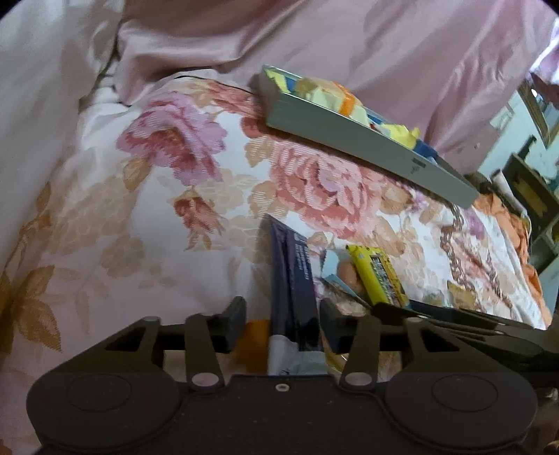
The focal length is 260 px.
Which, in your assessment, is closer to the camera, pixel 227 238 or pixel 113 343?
pixel 113 343

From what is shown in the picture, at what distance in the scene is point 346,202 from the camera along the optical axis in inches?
11.40

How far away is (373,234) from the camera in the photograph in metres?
0.30

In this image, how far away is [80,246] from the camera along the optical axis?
0.485 feet

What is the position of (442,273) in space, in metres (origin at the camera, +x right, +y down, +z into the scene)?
(0.238, 0.047, 0.335)

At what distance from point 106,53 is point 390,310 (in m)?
0.38

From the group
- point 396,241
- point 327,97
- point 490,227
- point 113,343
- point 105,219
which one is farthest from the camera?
point 490,227

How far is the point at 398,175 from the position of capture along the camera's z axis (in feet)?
1.00

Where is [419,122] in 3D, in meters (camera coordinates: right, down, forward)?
(0.397, -0.345, 0.626)

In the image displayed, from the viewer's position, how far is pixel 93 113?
0.665 ft

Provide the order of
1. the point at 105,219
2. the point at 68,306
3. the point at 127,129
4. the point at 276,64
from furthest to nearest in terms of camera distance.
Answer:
the point at 276,64 > the point at 127,129 > the point at 105,219 > the point at 68,306

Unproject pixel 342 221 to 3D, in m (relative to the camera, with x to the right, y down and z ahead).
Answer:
(0.067, -0.022, 0.288)

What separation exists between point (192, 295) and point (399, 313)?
0.478 feet

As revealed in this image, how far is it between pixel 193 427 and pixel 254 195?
0.741 ft

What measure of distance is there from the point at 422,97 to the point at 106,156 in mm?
704

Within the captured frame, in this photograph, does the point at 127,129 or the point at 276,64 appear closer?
the point at 127,129

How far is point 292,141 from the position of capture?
0.834 feet

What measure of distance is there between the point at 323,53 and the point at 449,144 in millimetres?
478

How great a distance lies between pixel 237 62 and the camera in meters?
0.35

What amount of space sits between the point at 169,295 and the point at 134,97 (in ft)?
0.86

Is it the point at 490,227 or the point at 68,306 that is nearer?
the point at 68,306

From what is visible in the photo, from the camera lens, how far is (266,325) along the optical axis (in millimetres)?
141

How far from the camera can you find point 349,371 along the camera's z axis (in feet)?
0.21
